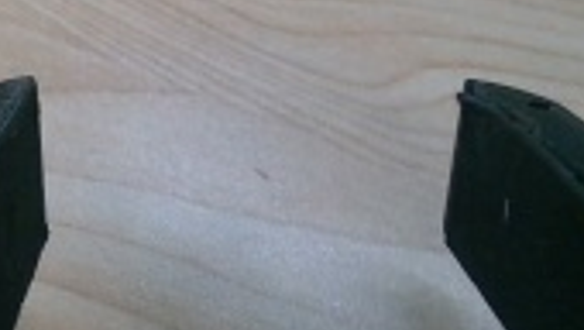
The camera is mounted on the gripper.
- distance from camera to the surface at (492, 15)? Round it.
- 0.15 metres
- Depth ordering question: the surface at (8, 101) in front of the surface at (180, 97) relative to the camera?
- Yes
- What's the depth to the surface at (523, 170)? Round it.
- 0.09 metres
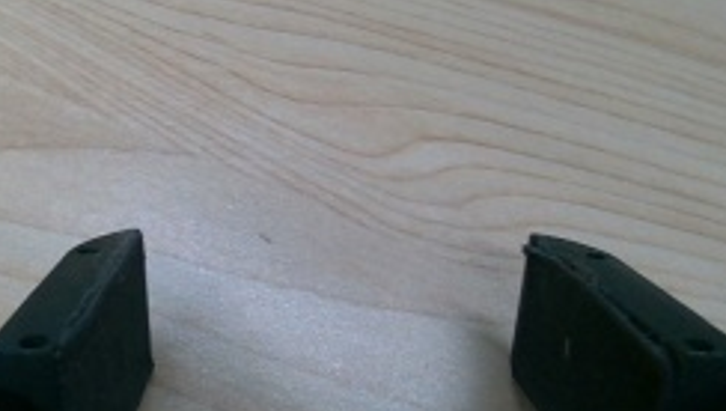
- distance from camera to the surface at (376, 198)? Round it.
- 0.13 metres
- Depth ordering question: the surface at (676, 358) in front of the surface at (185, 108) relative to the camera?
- Yes
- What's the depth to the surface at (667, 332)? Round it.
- 0.07 metres
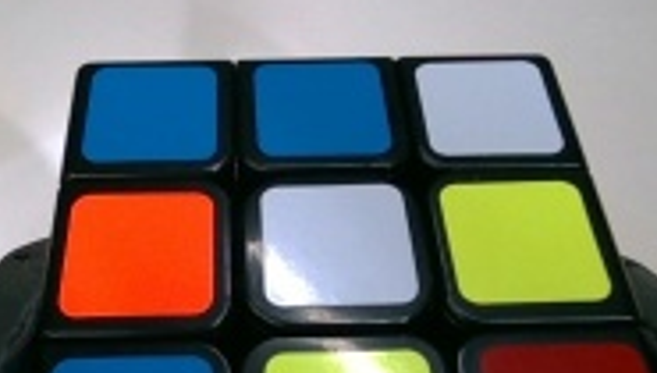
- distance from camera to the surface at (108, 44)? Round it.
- 0.31 metres
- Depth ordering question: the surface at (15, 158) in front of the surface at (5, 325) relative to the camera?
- No
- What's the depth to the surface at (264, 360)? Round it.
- 0.07 metres
